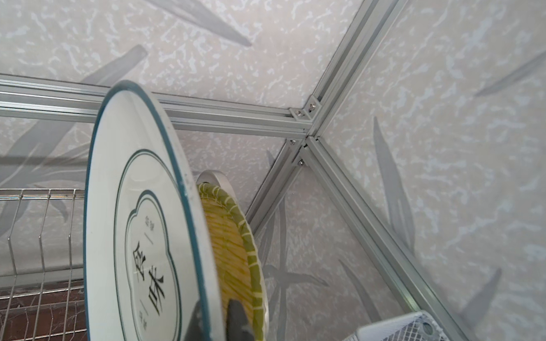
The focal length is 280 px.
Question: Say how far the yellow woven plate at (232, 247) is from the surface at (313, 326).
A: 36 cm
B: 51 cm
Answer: A

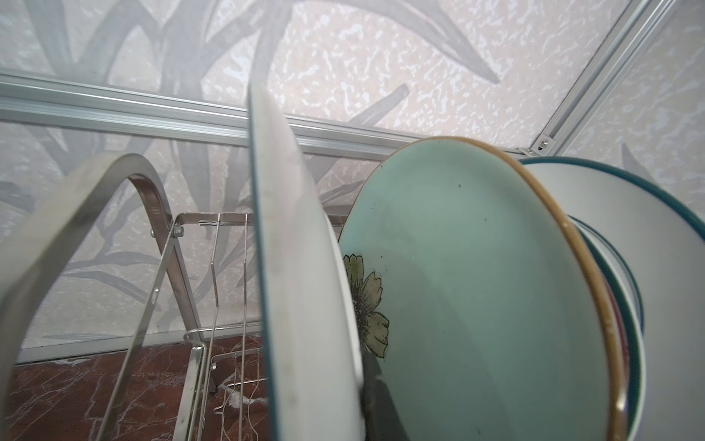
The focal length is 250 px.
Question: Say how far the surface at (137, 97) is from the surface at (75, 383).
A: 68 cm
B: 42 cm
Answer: B

